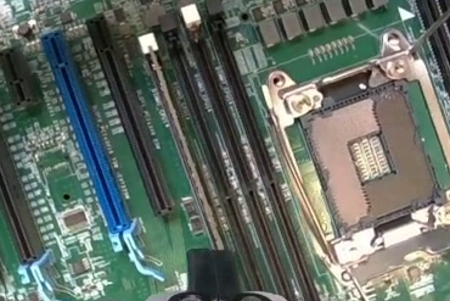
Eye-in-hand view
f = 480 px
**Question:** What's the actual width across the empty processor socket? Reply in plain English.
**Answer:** 4.9 cm, roughly.

